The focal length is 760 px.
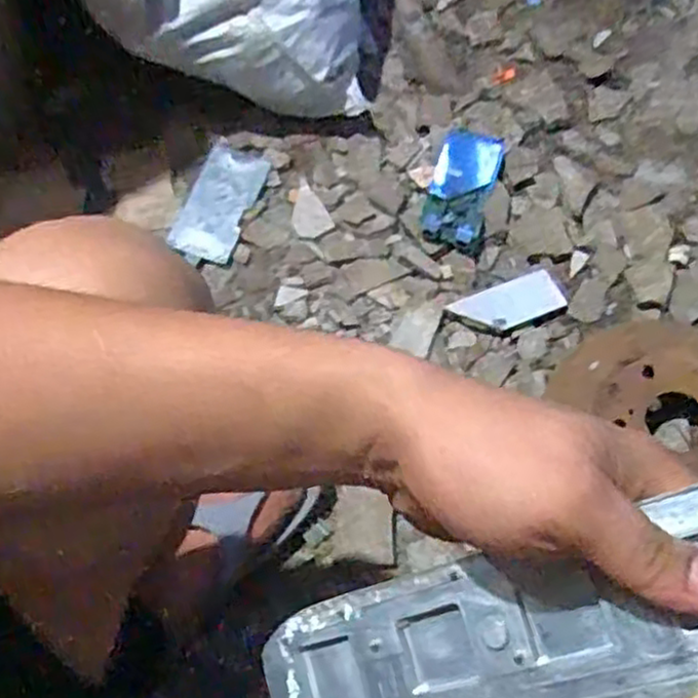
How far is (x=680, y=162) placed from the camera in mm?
927

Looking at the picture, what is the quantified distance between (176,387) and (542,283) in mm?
662

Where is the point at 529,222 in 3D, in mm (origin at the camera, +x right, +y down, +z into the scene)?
(207, -141, 884)

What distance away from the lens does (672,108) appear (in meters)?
0.957

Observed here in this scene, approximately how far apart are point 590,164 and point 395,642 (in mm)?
784

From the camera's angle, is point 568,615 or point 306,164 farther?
point 306,164

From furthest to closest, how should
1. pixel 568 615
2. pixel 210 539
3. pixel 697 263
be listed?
1. pixel 697 263
2. pixel 210 539
3. pixel 568 615

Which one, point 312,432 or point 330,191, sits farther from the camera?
point 330,191

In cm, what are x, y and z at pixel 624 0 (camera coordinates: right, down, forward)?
(36.1, -44.8, 103.7)

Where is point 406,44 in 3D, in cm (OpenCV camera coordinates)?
(7.5, -37.5, 100.6)

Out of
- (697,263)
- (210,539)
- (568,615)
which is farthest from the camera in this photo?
(697,263)

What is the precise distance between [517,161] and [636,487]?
746 millimetres

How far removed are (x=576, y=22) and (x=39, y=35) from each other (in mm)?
635

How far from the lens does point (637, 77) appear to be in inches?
38.51

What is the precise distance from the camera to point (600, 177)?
91.6cm

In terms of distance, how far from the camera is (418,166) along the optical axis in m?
0.934

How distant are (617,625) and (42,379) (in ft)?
0.652

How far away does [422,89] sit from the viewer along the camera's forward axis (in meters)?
0.982

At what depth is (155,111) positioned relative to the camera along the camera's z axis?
0.934m

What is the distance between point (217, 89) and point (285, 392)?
0.741m

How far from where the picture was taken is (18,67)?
873 mm

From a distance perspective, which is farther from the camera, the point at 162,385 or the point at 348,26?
the point at 348,26

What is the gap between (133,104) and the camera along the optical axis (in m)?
0.924
